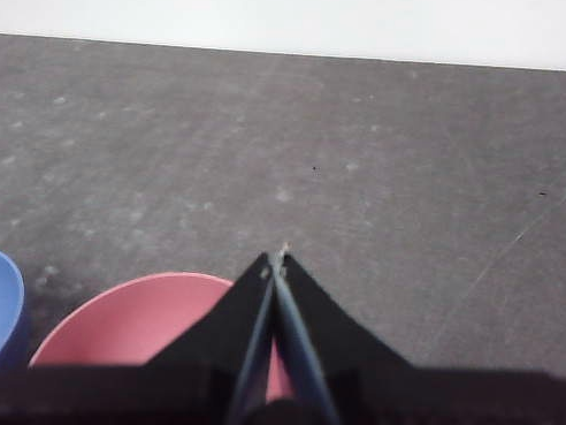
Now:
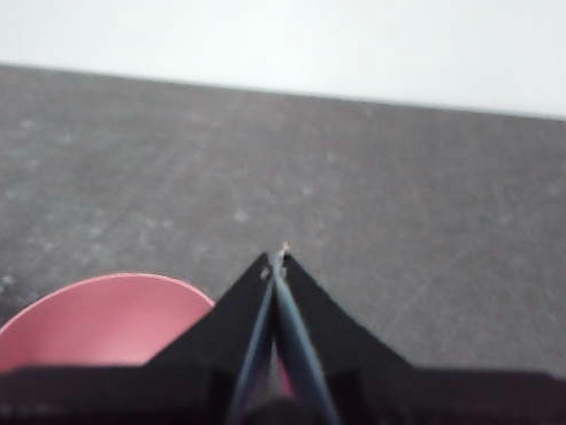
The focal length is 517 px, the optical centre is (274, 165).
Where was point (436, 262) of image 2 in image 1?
[495, 243]
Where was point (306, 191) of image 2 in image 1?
[350, 166]
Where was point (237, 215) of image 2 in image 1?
[279, 196]
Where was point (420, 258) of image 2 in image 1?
[477, 239]
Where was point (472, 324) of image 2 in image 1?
[537, 313]
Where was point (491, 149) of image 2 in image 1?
[550, 112]
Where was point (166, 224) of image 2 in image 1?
[206, 206]
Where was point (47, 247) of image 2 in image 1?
[88, 233]
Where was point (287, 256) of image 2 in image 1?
on the gripper
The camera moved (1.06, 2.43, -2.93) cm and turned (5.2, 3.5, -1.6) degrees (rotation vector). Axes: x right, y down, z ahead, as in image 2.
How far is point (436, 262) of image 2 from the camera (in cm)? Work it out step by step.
Same point in image 1: (495, 243)
Lens distortion: small
With the camera's turn undone = (495, 243) rotated by (-5.2, -3.5, 1.6) degrees = (459, 295)
Disparity in y = 295 - 262 = 33 px
Pixels from centre = 295 - 165 = 130 px
Depth = (focal length * move down - pixels from centre * move ahead) / disparity = (517 * 2.43 - 130 * (-2.93)) / 33 = (1256.31 - (-380.9)) / 33 = 1637.21 / 33 = 49.6 cm
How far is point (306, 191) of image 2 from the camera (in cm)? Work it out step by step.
Same point in image 1: (350, 166)
Lens distortion: small
With the camera's turn undone = (350, 166) rotated by (-5.2, -3.5, 1.6) degrees = (318, 215)
Disparity in y = 215 - 191 = 24 px
Pixels from centre = 215 - 165 = 50 px
Depth = (focal length * move down - pixels from centre * move ahead) / disparity = (517 * 2.43 - 50 * (-2.93)) / 24 = (1256.31 - (-146.5)) / 24 = 1402.81 / 24 = 58.5 cm
